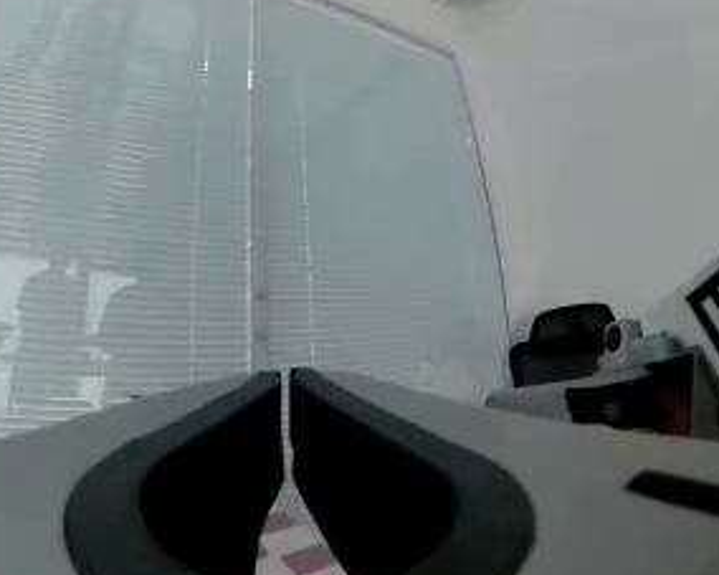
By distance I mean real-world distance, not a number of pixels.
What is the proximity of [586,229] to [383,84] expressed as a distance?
1031mm

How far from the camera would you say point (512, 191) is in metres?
1.779

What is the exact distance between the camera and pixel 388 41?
1477 mm

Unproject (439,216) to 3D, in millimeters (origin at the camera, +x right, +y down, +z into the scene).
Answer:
(316, -270, 1493)

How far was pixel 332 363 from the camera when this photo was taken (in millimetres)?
1152

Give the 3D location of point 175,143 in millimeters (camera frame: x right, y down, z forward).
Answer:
(-502, -388, 916)

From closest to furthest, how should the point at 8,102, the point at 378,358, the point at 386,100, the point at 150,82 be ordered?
1. the point at 8,102
2. the point at 150,82
3. the point at 378,358
4. the point at 386,100

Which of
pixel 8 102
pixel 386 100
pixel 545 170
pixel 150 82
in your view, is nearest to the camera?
pixel 8 102

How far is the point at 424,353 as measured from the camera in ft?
4.492

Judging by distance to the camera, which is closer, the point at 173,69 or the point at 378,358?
the point at 173,69

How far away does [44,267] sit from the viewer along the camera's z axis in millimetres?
711

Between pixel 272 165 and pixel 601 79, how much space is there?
1453 millimetres

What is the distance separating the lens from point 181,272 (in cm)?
91.1

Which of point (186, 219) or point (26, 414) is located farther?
point (186, 219)

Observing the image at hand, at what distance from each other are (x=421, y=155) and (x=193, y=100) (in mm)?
910

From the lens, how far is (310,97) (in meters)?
1.196

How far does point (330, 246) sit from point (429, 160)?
626mm

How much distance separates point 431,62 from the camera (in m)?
1.633

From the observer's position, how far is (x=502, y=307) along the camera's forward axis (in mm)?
1661

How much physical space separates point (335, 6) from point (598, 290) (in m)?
1.585

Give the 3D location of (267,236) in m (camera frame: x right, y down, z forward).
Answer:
(-0.261, -0.140, 1.061)

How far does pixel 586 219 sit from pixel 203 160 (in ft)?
4.908

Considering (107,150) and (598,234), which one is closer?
(107,150)
